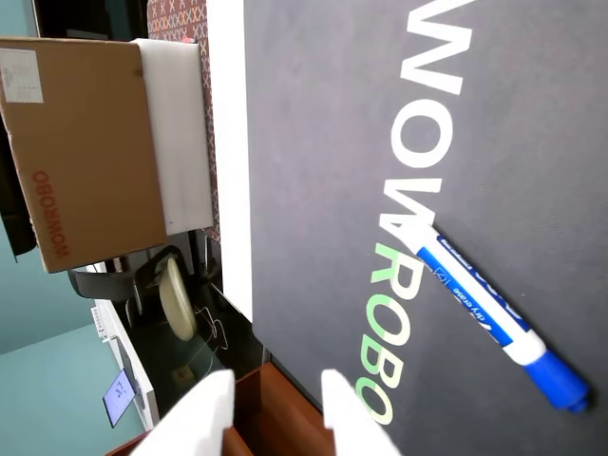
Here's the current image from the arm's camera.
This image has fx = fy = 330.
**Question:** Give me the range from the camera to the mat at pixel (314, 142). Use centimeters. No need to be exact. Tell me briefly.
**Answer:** The mat at pixel (314, 142) is at a depth of 27 cm.

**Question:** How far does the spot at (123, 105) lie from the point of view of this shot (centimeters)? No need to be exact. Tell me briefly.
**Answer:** The spot at (123, 105) lies at roughly 63 cm from the camera.

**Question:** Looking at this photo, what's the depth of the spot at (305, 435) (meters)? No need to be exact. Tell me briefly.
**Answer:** Relative to the camera, the spot at (305, 435) sits at a depth of 1.74 m.

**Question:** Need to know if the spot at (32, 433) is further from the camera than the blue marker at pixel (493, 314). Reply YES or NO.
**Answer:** YES.

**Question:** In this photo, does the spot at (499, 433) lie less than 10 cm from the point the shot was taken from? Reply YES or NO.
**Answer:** NO.

